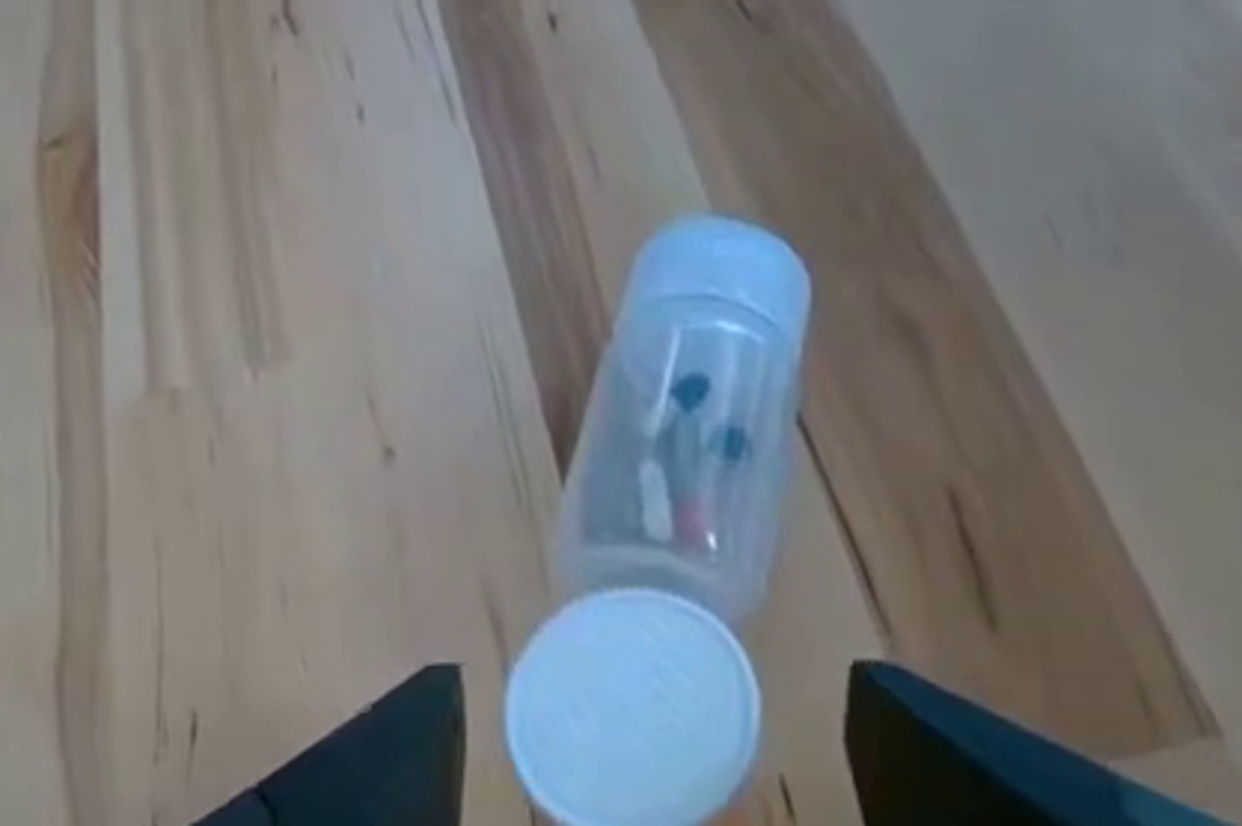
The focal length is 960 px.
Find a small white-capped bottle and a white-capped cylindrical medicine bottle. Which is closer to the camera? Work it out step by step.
Small white-capped bottle: at (631, 702), depth ≈ 9.6 cm
White-capped cylindrical medicine bottle: at (690, 426), depth ≈ 15.4 cm
Depths: 9.6 < 15.4
Closer: small white-capped bottle
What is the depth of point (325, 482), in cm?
18.3
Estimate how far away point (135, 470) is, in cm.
19.0
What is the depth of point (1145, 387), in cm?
16.9
